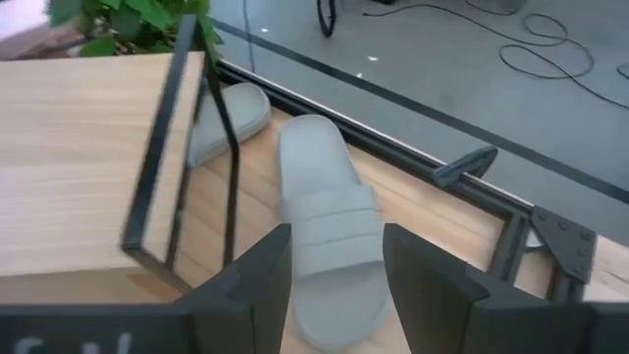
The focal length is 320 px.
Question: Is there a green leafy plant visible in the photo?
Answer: Yes, at the top left.

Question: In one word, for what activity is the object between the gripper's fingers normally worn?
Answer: Walking

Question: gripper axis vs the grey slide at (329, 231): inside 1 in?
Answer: no

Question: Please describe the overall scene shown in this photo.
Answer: A pale grey slide sandal lies on a light wooden surface between the dark fingers of a gripper, with part of a similar sandal behind it. A wooden surface with a black metal frame stands on the left, near some green leaves. Beyond a dark rail, a grey floor with a loose dark cable is visible.

